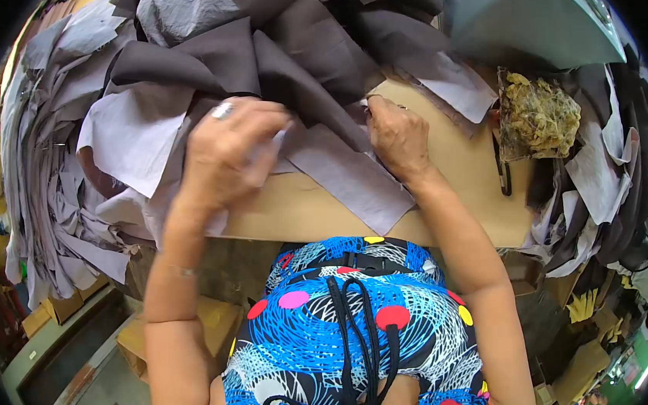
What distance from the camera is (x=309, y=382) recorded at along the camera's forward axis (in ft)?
0.459

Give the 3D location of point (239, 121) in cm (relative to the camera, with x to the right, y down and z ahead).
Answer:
(-6.6, -6.5, 17.0)

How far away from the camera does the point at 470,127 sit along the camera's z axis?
27.7 cm

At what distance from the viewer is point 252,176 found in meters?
0.192

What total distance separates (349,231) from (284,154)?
0.139 meters

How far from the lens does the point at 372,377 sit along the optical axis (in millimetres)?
129

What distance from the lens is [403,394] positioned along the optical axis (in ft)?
0.419

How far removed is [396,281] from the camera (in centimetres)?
22.2

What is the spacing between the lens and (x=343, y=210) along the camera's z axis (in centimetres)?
32.5

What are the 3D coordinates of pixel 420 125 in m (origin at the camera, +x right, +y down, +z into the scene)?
(0.110, -0.091, 0.245)

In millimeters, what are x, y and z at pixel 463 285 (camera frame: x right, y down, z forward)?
(181, 103, 250)

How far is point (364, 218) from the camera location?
12.85 inches

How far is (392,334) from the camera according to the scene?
0.155 metres

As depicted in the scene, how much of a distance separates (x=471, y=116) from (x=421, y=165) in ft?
0.341

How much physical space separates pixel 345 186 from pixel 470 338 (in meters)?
0.242
